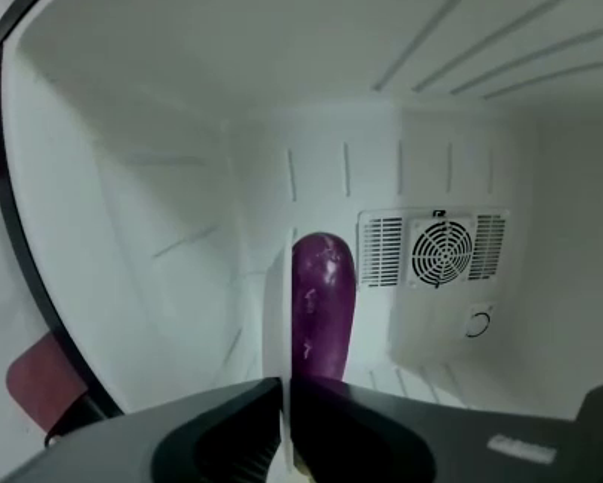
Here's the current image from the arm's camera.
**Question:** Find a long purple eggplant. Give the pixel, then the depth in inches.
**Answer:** (323, 304), 4.4 inches

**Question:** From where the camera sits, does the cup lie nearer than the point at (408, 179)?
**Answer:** no cup visible

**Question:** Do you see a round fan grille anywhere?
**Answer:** yes

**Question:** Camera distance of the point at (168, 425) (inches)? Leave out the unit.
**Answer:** 2.0

